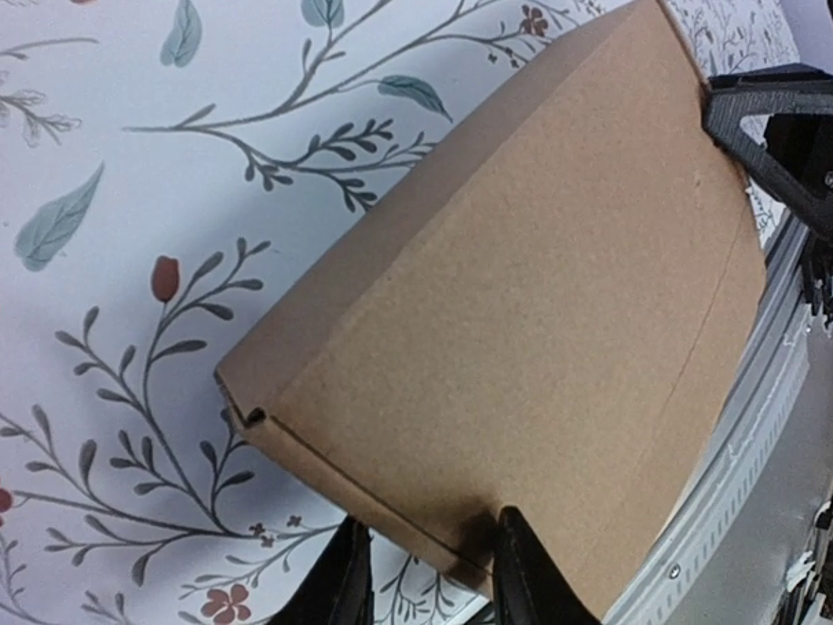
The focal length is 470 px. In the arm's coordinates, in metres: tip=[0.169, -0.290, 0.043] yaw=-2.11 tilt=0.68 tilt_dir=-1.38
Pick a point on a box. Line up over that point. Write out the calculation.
Box: pixel (519, 309)
Spot straight below the gripper: (433, 530)
Gap right in the image ≈ 0.019 m
Gap up in the image ≈ 0.049 m
Image right, in the arm's axes = (cos(yaw), sin(yaw)) = (cos(-2.11), sin(-2.11)) = (-0.513, -0.858)
Image up, in the arm's axes = (-sin(yaw), cos(yaw)) = (0.858, -0.513)
Move = gap right × image right + gap up × image up = 0.019 × (-0.513, -0.858) + 0.049 × (0.858, -0.513) = (0.032, -0.041) m
Target = tip + move = (0.169, -0.290) + (0.032, -0.041) = (0.201, -0.331) m
Length of the move = √(0.032² + (-0.041)²) = 0.052 m
Lined up before the move (within 0.02 m)? 0.052 ≥ 0.02, so no
